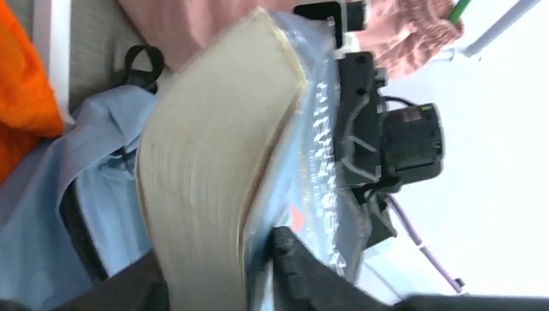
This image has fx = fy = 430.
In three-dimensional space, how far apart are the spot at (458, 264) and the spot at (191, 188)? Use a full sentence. In the real scene, the spot at (458, 264) and the spot at (191, 188) are separated by 0.929 m, point to point.
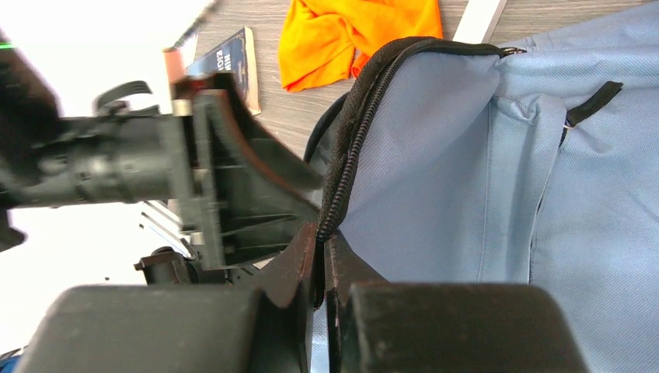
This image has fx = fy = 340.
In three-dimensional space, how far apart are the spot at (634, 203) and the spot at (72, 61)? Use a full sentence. In the real scene, the spot at (634, 203) and the spot at (72, 61) are separated by 0.779 m, point to point.
